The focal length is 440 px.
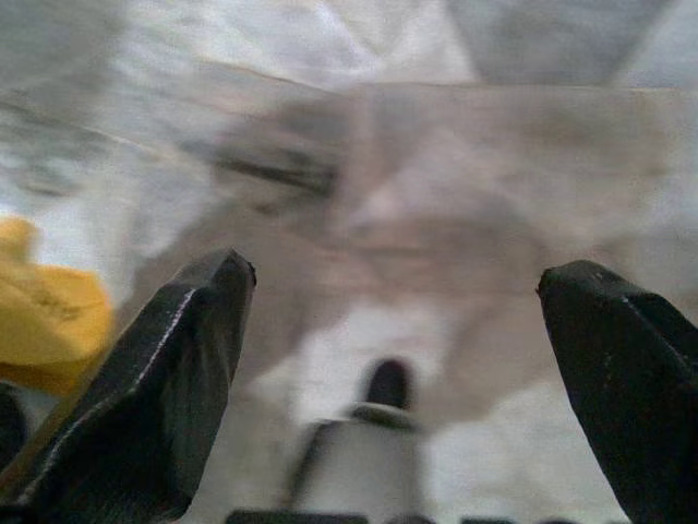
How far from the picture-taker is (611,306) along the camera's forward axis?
74 mm

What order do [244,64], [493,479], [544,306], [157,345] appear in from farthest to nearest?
[244,64] > [493,479] > [544,306] > [157,345]

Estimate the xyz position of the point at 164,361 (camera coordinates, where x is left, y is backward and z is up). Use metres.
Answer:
(0.025, -0.060, -0.014)

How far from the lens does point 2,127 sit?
779 mm

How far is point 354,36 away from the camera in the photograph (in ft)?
2.329

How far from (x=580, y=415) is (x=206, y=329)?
7.2 centimetres

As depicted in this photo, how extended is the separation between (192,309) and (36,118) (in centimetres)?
92.6

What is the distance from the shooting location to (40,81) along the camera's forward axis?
0.796 meters

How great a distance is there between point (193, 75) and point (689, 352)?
818mm

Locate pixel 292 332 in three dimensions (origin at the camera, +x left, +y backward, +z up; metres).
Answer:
(0.083, -0.651, -0.107)

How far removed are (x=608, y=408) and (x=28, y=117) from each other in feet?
3.204

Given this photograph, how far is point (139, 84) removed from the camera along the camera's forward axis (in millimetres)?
766

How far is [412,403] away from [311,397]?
147 mm

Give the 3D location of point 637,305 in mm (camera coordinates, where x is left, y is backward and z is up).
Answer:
(-46, -71, -7)

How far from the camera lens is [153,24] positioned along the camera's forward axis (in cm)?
78.2

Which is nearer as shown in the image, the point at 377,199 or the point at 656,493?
the point at 656,493

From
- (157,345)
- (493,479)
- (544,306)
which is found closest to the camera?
(157,345)

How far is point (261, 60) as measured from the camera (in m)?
0.720

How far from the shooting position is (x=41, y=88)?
0.793 metres

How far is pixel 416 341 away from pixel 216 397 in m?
0.593

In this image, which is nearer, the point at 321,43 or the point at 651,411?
the point at 651,411

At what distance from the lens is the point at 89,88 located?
78.2cm

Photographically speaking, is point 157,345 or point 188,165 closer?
point 157,345
